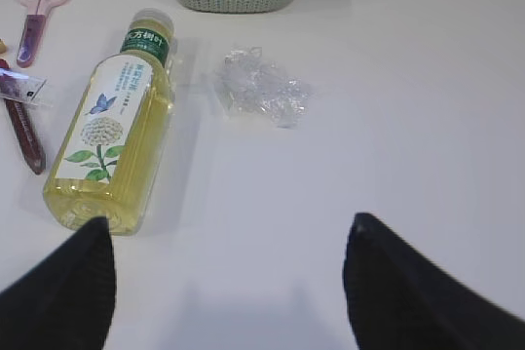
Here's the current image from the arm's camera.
Measured along the approach axis, the fingertips are short of the bottle by 17.9 cm.
Relative to the gripper, the bottle is on the left.
